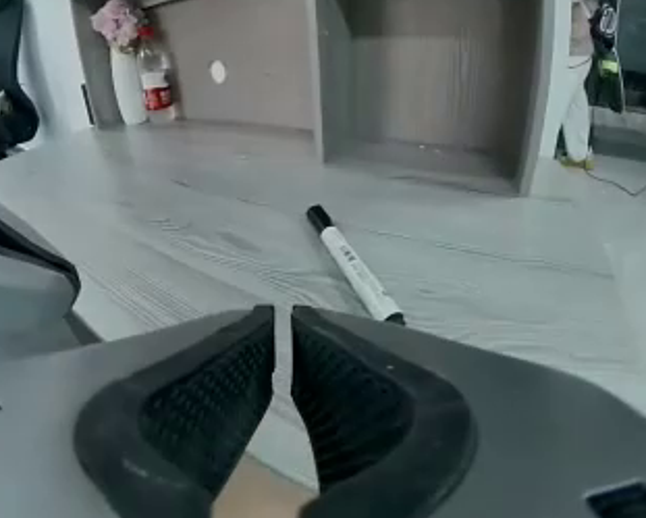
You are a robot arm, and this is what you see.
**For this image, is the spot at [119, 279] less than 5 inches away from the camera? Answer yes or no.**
no

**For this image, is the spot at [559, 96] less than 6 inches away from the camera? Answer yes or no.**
no

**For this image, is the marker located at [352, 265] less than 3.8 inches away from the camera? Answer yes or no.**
no

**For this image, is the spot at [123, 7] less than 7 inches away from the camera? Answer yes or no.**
no

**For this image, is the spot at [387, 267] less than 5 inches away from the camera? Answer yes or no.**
no

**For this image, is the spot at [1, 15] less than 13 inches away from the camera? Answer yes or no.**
no

